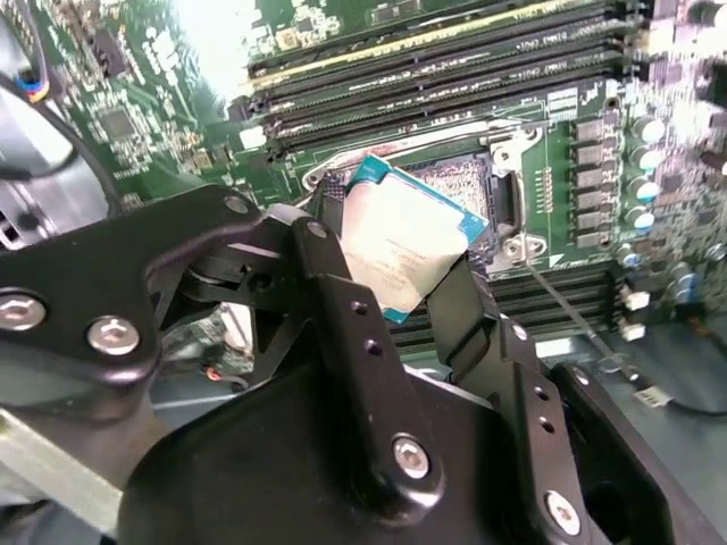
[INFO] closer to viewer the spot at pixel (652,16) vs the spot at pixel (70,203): the spot at pixel (652,16)
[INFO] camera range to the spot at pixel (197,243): 0.086 m
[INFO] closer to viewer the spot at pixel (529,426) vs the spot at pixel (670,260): the spot at pixel (529,426)
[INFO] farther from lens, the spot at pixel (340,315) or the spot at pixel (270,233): the spot at pixel (270,233)
